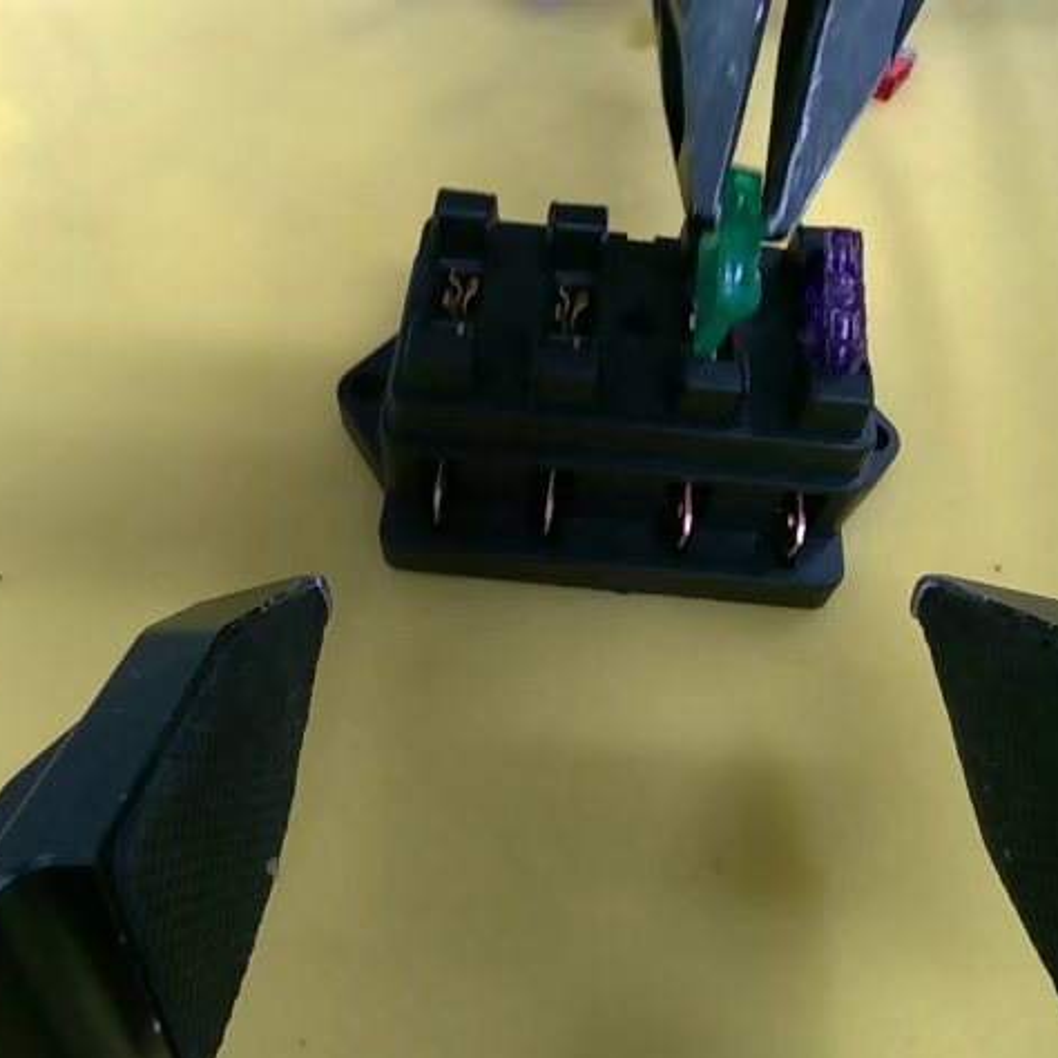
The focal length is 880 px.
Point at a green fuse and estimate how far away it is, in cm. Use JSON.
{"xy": [726, 273], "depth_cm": 9.9}
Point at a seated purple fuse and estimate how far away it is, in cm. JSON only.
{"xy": [835, 300], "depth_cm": 10.4}
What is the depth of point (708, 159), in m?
0.10
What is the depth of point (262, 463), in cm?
13.0
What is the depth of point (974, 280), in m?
0.15
